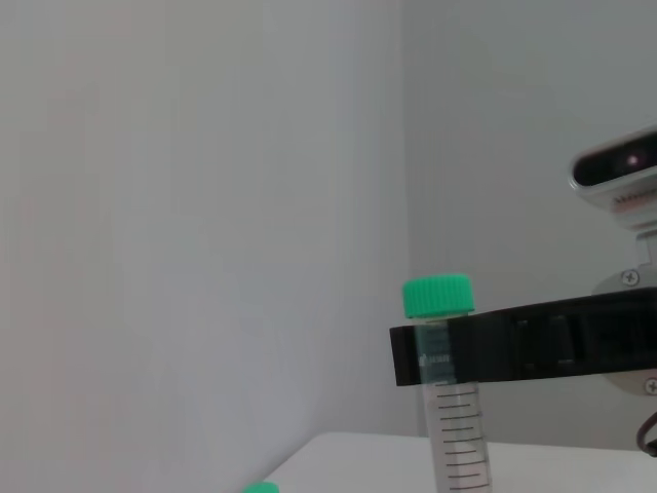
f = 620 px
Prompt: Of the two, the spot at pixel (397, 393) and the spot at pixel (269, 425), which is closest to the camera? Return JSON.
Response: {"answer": "spot at pixel (269, 425)"}

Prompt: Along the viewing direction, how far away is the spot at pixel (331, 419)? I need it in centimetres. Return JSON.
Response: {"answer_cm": 72.5}

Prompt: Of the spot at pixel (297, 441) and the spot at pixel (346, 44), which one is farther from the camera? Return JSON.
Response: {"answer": "spot at pixel (346, 44)"}

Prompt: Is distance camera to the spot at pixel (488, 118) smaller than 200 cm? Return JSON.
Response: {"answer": true}

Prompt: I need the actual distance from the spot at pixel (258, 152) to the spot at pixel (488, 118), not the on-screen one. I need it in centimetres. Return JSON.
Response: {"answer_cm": 47.1}

